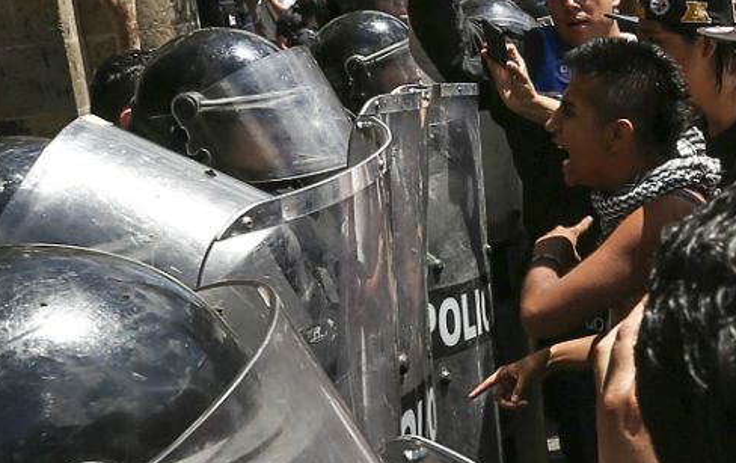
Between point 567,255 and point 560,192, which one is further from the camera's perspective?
point 560,192

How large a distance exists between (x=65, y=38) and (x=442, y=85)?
4.90 m

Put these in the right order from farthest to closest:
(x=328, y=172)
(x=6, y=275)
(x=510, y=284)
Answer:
(x=510, y=284) → (x=328, y=172) → (x=6, y=275)

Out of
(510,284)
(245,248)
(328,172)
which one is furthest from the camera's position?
(510,284)

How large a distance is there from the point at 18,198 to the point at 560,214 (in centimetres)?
185

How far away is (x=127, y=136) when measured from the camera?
9.58 feet

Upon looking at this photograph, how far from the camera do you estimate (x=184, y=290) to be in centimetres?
185

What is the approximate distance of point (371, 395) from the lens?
8.52ft

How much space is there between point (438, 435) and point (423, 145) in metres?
0.67

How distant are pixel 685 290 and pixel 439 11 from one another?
3719mm

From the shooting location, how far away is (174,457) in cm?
157

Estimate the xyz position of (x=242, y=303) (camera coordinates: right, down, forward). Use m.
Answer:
(-0.17, 0.10, 2.06)

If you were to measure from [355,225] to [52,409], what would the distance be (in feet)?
3.46

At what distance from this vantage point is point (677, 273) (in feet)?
3.45

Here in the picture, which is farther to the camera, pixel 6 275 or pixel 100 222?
pixel 100 222

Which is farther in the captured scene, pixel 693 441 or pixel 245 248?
pixel 245 248

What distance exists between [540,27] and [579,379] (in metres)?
1.22

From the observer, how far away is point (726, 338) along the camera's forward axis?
98 cm

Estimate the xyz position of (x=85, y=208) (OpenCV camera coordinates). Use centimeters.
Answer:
(-48, -4, 263)

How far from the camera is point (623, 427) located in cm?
233

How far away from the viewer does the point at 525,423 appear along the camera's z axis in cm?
444

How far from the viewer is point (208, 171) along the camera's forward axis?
2.93m

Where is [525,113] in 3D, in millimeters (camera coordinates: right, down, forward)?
(412, -308, 4078)
